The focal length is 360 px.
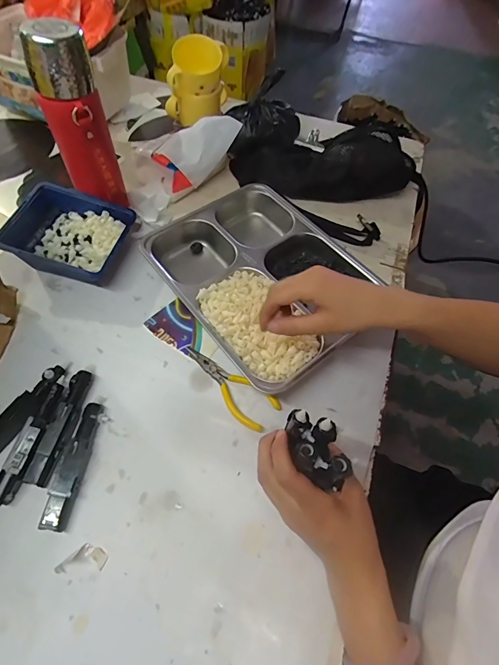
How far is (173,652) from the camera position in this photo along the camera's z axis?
0.32 metres

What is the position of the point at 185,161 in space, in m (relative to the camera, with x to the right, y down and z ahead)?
(-0.096, -0.257, 0.524)

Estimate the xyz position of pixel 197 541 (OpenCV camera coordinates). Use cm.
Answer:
(-5.0, 20.0, 36.0)

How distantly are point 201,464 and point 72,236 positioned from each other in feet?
1.11

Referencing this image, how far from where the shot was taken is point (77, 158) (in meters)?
0.43

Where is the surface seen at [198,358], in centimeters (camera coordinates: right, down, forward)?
(-6.1, 3.0, 43.1)

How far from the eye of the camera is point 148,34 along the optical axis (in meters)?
1.47

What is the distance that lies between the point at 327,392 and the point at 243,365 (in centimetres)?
10.4

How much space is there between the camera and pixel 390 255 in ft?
1.73

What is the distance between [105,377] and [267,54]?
1.79m

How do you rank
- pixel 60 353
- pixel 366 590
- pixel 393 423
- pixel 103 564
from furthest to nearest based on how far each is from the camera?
1. pixel 393 423
2. pixel 60 353
3. pixel 103 564
4. pixel 366 590

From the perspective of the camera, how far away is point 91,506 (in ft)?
1.21

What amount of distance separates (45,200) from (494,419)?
1318 mm

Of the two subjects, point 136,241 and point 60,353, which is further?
point 136,241

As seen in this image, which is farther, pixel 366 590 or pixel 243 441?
pixel 243 441

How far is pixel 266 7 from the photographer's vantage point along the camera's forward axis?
1385mm

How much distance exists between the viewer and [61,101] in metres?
0.38

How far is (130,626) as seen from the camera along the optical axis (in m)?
0.33

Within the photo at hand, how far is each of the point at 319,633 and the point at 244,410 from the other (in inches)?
7.95

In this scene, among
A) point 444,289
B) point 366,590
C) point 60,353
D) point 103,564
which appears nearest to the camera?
point 366,590

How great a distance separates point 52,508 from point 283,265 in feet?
1.23

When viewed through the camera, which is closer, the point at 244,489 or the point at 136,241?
the point at 244,489

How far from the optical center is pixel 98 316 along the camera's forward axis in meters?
0.45
